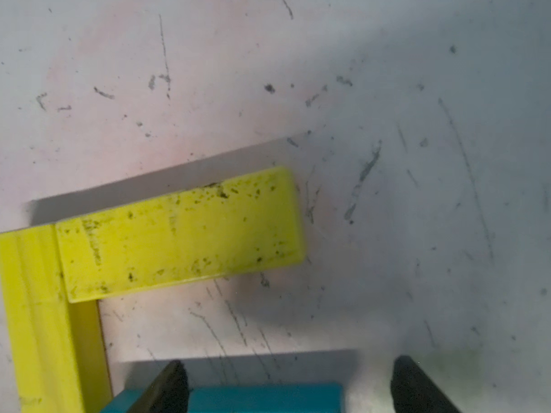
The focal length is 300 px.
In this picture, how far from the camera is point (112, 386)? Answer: 135 millimetres
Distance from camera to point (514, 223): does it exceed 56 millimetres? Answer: yep
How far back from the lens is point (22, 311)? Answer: 123 millimetres
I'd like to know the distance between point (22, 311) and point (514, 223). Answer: 182 millimetres
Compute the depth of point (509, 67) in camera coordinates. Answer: 96 millimetres
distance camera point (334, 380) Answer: 114 millimetres
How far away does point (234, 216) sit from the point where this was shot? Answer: 104 millimetres
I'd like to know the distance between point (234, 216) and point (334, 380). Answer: 67 millimetres
